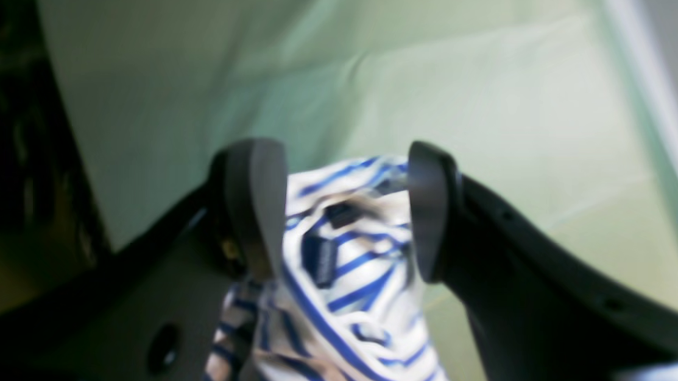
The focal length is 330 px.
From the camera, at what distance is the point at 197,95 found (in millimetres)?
254

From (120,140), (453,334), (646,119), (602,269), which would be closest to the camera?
(120,140)

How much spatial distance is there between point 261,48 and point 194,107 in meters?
0.07

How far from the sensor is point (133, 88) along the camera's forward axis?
24.0 cm

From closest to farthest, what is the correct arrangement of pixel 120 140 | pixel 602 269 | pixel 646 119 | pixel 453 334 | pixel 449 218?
1. pixel 449 218
2. pixel 120 140
3. pixel 453 334
4. pixel 602 269
5. pixel 646 119

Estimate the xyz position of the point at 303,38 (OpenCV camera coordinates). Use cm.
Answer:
(-3.1, -13.2, 29.1)

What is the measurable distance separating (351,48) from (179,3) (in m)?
0.14

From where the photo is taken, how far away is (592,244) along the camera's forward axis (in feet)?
1.24

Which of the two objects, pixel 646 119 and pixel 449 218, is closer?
pixel 449 218

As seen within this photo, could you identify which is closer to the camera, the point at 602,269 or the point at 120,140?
the point at 120,140

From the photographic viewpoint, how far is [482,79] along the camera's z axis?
1.184ft

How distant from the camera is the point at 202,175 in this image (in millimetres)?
247

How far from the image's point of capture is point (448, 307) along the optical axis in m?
0.30

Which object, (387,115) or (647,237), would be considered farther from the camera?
(647,237)

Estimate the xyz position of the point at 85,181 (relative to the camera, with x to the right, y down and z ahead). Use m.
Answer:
(-0.167, -0.006, 0.223)

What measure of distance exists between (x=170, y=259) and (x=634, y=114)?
61.1 centimetres

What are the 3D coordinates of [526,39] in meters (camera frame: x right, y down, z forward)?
(0.228, -0.184, 0.399)

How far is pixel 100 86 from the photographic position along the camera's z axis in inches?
9.16

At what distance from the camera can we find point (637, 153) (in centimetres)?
44.4

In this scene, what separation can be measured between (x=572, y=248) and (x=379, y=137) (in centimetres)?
25.7

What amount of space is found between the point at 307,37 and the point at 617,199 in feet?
1.38

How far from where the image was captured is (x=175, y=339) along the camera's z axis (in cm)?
7.0

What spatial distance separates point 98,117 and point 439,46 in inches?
12.25
